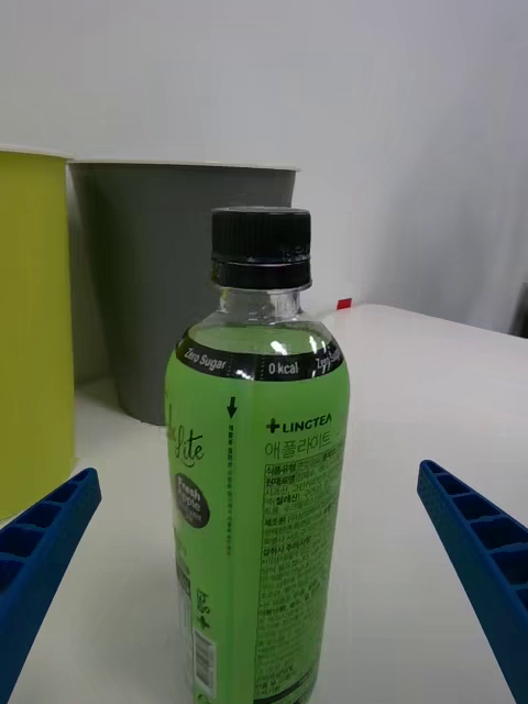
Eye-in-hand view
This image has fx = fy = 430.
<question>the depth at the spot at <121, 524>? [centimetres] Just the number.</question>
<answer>28.8</answer>
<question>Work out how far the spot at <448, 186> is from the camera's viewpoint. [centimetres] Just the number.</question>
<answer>94.0</answer>
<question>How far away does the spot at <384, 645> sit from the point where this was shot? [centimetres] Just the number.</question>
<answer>21.5</answer>
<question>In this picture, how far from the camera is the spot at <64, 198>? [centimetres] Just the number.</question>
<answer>27.8</answer>
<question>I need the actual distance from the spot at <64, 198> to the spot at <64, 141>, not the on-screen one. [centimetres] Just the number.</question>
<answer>16.4</answer>
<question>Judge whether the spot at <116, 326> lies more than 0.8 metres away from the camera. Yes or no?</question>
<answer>No</answer>
